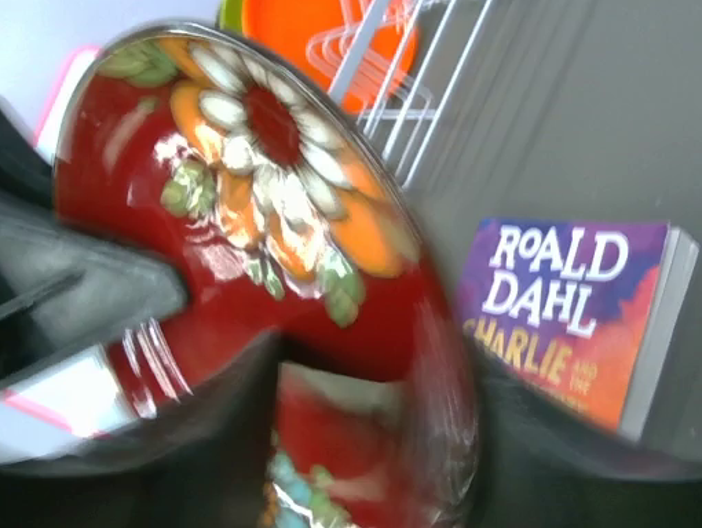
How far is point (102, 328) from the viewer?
0.181 metres

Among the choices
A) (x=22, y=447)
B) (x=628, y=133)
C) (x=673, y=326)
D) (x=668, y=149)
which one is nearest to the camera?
(x=673, y=326)

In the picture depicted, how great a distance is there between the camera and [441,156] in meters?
0.410

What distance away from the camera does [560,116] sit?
33.4cm

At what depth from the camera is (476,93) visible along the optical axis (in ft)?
1.330

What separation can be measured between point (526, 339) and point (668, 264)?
0.257 ft

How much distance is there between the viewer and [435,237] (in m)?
0.382

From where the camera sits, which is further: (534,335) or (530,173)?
(530,173)

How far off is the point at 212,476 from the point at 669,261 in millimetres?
223

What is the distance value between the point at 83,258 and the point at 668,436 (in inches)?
9.41

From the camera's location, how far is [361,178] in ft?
0.367

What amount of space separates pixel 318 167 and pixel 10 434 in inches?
32.17

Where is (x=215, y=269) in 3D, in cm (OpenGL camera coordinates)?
(-3.9, -0.2, -16.0)

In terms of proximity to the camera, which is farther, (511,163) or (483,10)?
(483,10)

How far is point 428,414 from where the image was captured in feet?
0.387

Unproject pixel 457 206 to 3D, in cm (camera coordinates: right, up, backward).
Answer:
(7.5, 4.1, -37.7)

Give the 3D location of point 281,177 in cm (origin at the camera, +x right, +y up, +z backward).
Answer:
(-1.6, 2.1, -13.1)

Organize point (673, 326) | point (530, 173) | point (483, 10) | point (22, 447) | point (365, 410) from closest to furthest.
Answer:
point (365, 410) < point (673, 326) < point (530, 173) < point (483, 10) < point (22, 447)

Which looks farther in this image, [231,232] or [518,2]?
[518,2]

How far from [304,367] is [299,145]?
5.9 cm

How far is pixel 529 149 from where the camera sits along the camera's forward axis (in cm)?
34.5

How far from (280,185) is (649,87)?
0.842 ft

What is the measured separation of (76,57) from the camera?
26.28 inches
